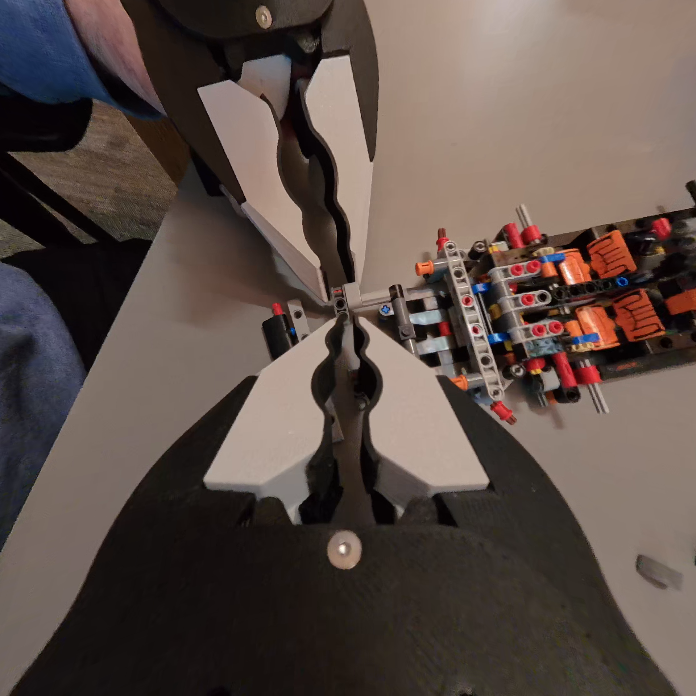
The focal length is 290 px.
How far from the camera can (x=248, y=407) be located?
0.08 m

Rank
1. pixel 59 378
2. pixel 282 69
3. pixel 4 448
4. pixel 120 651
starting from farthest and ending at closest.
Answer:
1. pixel 59 378
2. pixel 4 448
3. pixel 282 69
4. pixel 120 651

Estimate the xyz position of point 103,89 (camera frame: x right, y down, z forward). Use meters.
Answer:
(-0.143, -0.151, 0.171)

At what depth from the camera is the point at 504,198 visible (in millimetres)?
199

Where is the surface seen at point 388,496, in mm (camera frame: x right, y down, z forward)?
(10, 38, 74)

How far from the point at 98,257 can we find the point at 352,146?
0.877 feet

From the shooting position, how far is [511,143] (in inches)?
8.30

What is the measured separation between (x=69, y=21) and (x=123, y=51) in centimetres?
4.4

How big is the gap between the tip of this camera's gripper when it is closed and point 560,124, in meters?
0.22

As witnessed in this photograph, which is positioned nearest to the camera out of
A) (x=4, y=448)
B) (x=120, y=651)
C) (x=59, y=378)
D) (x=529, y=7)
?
(x=120, y=651)

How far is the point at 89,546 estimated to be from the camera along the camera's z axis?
15.0 cm

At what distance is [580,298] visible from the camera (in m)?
0.14

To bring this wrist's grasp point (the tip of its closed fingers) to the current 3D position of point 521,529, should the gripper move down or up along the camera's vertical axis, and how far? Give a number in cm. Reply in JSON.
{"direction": "down", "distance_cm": 5.0}

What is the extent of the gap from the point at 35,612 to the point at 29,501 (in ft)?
0.17

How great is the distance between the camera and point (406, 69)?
0.766 ft

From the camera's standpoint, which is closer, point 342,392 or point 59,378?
point 342,392

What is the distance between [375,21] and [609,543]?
1.326 ft

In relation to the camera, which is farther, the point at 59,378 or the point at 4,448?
the point at 59,378

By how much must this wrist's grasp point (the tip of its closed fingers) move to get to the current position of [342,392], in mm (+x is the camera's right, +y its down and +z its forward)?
(-4, 41, 15)

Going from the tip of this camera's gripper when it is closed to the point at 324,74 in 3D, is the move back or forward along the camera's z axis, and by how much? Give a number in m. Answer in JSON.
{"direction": "back", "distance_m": 0.028}

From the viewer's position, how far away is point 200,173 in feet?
0.66

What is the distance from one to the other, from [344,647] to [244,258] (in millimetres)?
195

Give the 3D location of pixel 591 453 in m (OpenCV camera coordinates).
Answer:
(0.129, 0.056, 0.155)

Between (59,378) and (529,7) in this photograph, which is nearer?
(59,378)

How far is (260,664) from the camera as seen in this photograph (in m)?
0.04

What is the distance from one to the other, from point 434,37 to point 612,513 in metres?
0.36

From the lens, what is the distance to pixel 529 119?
0.22 meters
